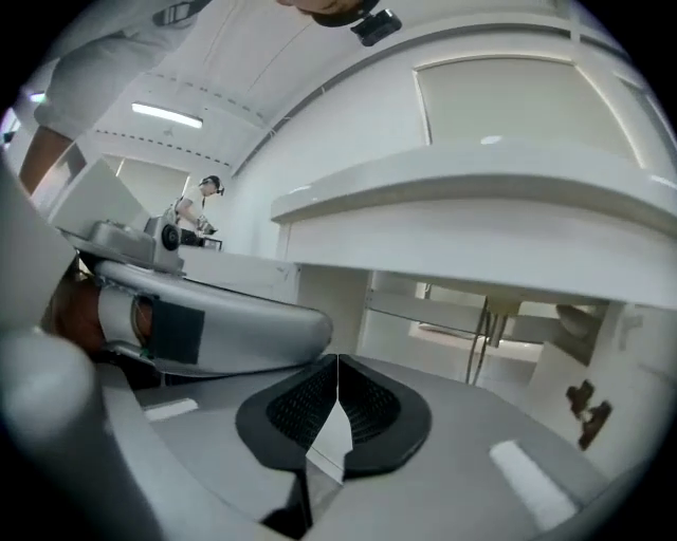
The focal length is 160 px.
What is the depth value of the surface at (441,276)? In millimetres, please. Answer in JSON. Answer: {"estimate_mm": 163}
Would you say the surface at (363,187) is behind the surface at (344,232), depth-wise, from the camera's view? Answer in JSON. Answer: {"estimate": false}
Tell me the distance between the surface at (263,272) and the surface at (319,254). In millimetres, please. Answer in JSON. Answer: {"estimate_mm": 122}
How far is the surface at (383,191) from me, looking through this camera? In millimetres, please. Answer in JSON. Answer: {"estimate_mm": 181}
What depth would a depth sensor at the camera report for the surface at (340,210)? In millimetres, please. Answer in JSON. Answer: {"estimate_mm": 251}
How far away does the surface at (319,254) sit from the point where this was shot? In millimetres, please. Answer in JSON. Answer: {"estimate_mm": 283}
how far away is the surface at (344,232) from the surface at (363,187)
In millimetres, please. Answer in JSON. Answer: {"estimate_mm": 79}
